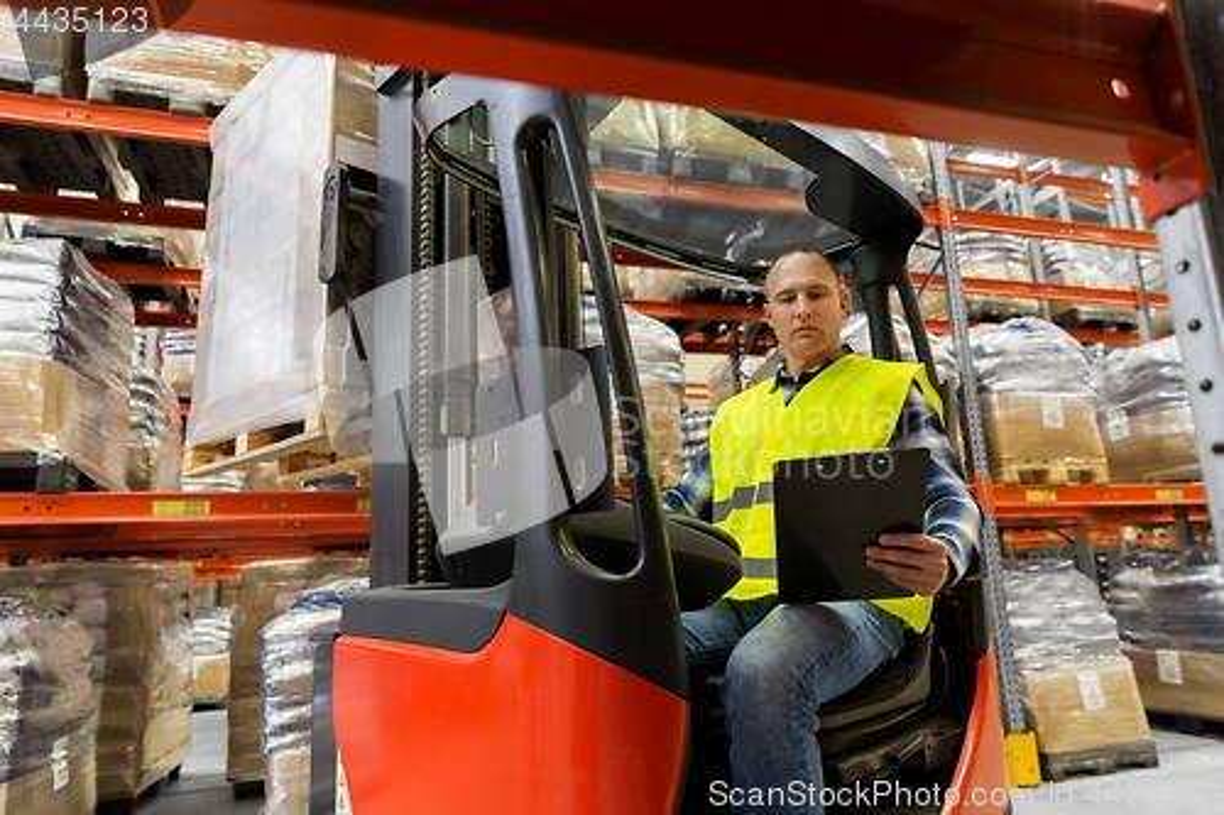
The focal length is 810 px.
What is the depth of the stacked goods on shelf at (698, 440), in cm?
522.7
